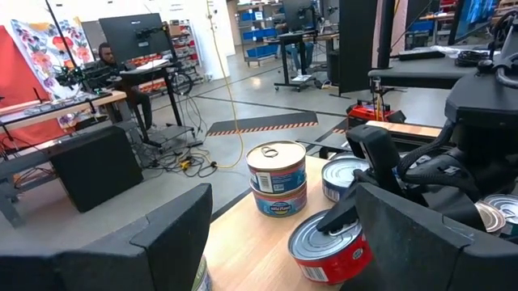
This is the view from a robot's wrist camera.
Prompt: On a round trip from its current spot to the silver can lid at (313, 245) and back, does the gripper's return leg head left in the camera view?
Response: yes

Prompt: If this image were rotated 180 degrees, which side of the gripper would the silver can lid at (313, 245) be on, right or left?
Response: left

